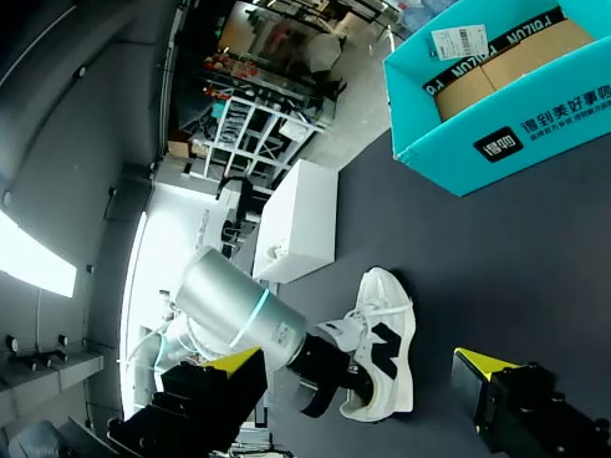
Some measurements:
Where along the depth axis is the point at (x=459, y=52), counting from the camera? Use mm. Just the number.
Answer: 369
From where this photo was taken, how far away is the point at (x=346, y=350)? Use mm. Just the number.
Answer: 374
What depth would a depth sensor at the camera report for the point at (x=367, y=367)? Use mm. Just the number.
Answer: 365
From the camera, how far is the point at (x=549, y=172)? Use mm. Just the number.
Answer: 239
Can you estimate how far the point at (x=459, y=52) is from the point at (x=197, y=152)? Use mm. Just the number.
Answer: 4696
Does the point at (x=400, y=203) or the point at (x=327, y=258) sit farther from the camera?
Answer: point at (x=327, y=258)
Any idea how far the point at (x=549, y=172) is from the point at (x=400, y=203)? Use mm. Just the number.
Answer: 323
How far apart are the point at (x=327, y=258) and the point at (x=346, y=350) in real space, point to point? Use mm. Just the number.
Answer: 361
